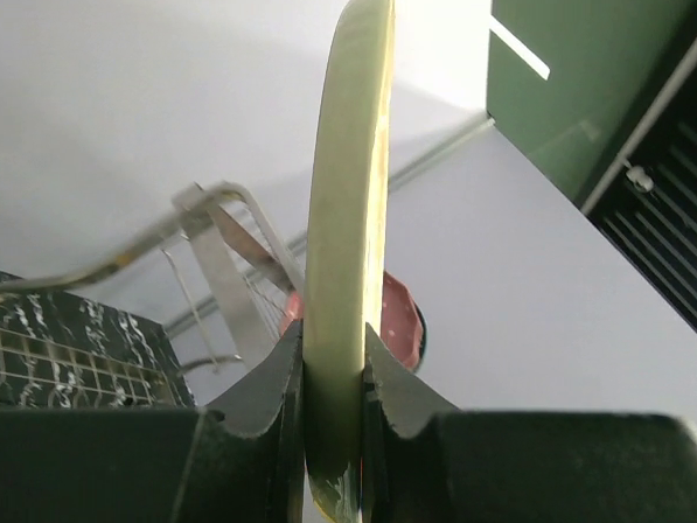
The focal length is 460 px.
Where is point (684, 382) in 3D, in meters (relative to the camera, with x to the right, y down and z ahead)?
(0.641, 0.230, 0.864)

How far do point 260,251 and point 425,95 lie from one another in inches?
21.18

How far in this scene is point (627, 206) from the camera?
9.453ft

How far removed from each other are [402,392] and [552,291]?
3.211ft

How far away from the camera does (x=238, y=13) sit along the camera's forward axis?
0.573m

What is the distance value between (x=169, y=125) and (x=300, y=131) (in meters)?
0.238

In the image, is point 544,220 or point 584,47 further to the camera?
point 584,47

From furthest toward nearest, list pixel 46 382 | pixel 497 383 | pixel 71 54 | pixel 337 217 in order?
pixel 497 383 → pixel 46 382 → pixel 71 54 → pixel 337 217

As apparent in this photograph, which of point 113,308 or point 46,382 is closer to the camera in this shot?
point 46,382

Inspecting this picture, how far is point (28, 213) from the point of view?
631 mm

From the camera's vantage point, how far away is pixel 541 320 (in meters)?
0.950

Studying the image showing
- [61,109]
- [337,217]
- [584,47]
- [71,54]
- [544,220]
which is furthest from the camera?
[584,47]

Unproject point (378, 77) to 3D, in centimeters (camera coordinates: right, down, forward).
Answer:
(0.7, -4.3, 10.8)

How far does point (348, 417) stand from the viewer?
10.4 centimetres

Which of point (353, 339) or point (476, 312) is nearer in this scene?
point (353, 339)

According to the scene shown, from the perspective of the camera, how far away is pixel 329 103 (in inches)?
4.19

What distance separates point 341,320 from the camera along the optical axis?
10.2 centimetres

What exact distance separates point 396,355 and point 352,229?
1.780 ft

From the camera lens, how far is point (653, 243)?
9.373ft

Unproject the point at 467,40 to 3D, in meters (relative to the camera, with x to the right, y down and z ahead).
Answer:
(0.226, -0.421, 0.871)

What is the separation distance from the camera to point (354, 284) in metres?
0.102

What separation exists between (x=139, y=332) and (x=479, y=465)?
1052 mm

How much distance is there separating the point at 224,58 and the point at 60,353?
0.514 metres
